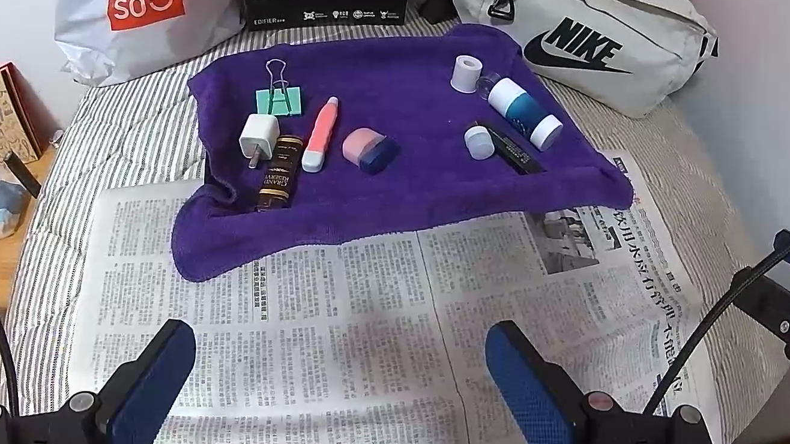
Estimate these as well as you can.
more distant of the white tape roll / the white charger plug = white tape roll
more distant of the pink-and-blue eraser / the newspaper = pink-and-blue eraser
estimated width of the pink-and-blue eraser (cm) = 4.0
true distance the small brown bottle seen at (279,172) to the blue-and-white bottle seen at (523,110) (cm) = 23.2
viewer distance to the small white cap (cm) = 29.6
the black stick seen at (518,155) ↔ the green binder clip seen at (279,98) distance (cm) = 22.4
